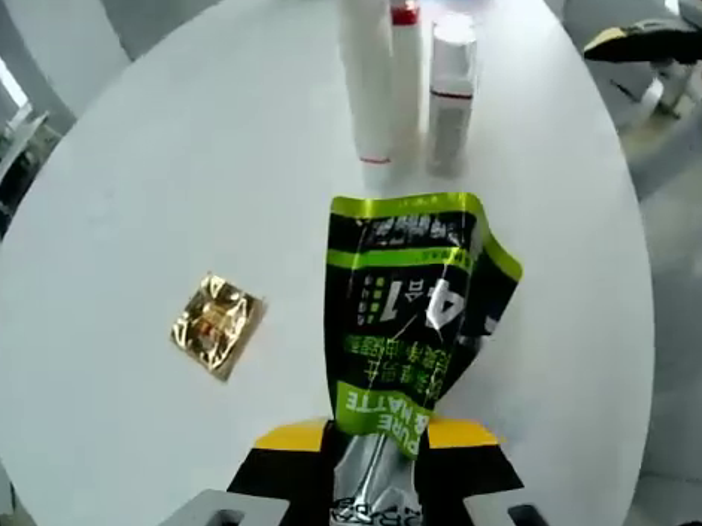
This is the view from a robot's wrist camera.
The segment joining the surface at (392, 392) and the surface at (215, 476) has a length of 16 centimetres.
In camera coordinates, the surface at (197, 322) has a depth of 22 centimetres.
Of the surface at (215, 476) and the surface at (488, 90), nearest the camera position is the surface at (215, 476).
